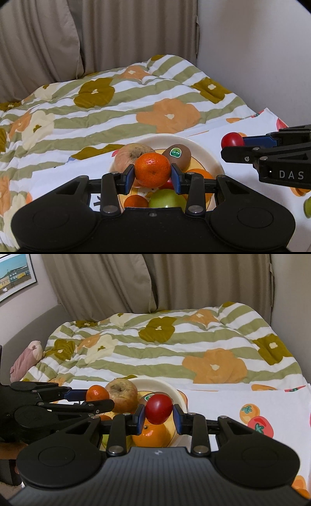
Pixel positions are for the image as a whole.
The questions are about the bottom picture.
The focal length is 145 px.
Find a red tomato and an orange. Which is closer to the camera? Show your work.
Red tomato: at (159, 409), depth: about 14.1 cm
Orange: at (151, 435), depth: about 20.7 cm
Compare the depths: 14.1 < 20.7
Answer: red tomato
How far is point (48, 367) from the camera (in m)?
0.83
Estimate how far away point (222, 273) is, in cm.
86.3
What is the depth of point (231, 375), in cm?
53.4
